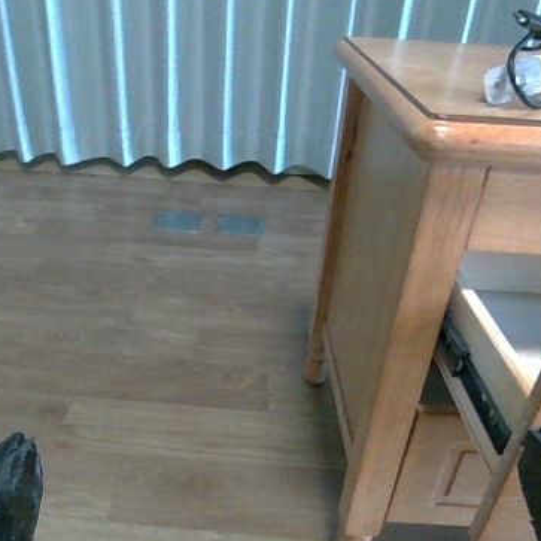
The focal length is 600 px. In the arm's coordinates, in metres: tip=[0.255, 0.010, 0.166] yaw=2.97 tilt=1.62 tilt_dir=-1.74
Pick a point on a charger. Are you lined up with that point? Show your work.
Charger: pixel (534, 72)
Going straight down, the gripper lands: below the image
Error right in the image ≈ 0.198 m
Error up in the image ≈ 0.342 m
Image right, in the arm's axes = (cos(yaw), sin(yaw)) = (cos(2.97), sin(2.97)) = (-0.985, 0.171)
Image up, in the arm's axes = (-sin(yaw), cos(yaw)) = (-0.171, -0.985)
Move = error right × image right + error up × image up = 0.198 × (-0.985, 0.171) + 0.342 × (-0.171, -0.985) = (-0.254, -0.303) m
Target = tip + move = (0.255, 0.010) + (-0.254, -0.303) = (0.001, -0.293) m
Length of the move = √((-0.254)² + (-0.303)²) = 0.395 m
Lined up (within 0.02 m)? 0.395 ≥ 0.02, so no
